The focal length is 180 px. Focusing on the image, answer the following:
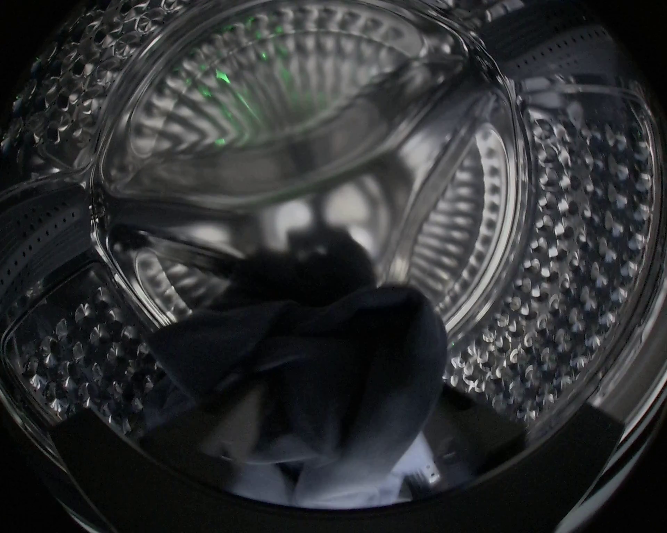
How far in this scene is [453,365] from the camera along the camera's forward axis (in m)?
0.211

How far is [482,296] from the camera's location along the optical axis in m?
0.219

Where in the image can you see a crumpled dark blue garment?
(334,361)

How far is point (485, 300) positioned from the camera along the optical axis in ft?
0.699

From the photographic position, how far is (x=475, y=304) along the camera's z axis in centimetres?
22.4
